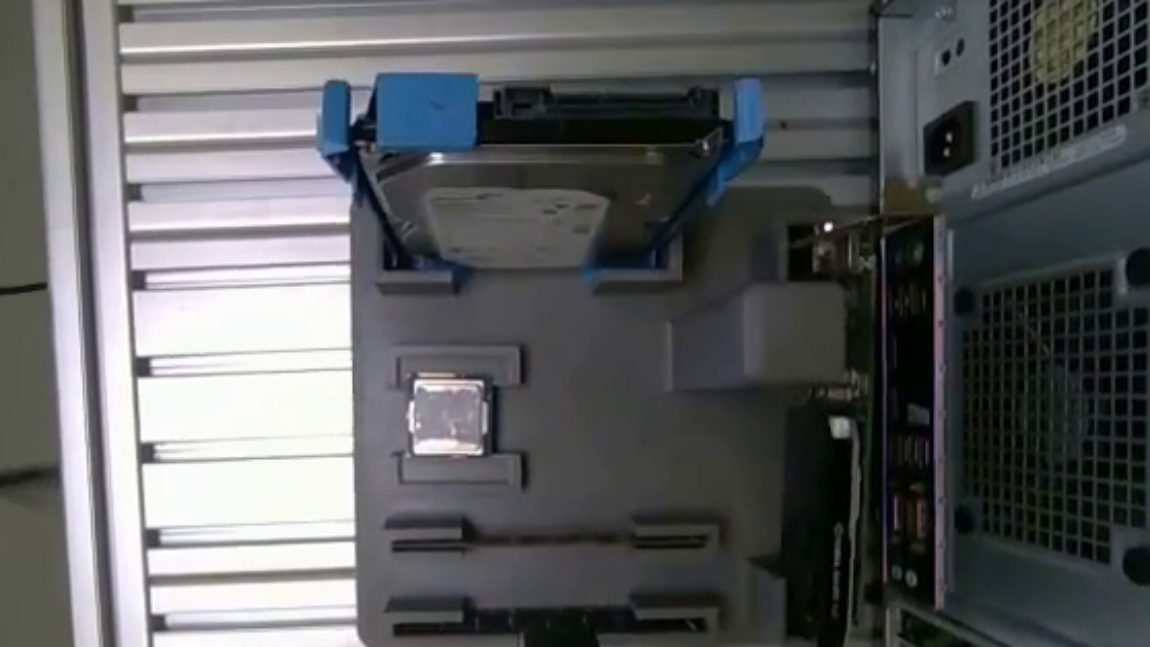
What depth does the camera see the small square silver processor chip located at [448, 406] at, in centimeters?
35.2 cm
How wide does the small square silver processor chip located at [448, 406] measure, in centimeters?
3.4 cm
